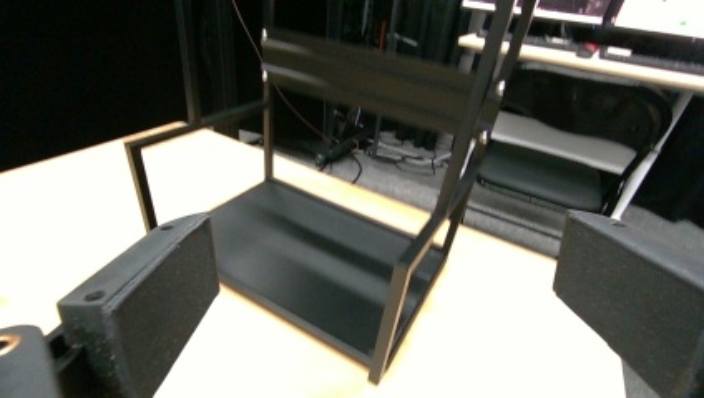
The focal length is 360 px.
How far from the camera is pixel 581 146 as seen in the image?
1064 millimetres

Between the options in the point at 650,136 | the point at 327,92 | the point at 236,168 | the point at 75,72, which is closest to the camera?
the point at 327,92

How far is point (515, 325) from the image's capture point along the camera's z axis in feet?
1.17

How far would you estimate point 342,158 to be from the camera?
80.02 inches

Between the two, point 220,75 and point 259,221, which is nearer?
point 259,221

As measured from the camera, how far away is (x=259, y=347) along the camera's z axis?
0.992 feet

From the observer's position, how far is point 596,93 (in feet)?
2.98

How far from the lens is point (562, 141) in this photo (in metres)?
1.08

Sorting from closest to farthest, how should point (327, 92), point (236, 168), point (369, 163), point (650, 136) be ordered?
point (327, 92)
point (236, 168)
point (650, 136)
point (369, 163)

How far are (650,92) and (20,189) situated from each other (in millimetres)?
1228

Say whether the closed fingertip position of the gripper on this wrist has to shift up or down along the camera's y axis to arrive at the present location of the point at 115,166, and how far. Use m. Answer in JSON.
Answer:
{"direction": "up", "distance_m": 0.053}

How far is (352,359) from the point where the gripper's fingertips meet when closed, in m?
0.23

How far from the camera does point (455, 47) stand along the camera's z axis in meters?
2.13

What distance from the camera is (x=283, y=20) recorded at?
148.3 centimetres

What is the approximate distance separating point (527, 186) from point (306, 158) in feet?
3.83

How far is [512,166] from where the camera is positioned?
1180 mm

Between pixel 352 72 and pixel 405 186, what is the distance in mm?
1512

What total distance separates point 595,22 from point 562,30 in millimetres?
144

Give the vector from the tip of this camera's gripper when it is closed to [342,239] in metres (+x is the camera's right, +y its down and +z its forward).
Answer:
(-0.019, 0.041, 0.306)

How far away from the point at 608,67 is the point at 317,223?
1.51 meters

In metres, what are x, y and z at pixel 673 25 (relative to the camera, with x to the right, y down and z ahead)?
(1.500, -0.808, 1.677)

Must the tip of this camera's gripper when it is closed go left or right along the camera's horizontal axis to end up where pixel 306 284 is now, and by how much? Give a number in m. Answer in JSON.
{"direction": "left", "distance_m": 0.053}

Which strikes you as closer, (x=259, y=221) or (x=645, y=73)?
(x=259, y=221)

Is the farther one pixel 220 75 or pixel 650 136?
pixel 220 75

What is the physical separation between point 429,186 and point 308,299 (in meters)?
1.62

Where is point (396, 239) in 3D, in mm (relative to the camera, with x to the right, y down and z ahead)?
(53, 49, 432)

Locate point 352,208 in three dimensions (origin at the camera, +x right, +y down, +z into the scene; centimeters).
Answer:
(0.2, 1.3, 50.6)
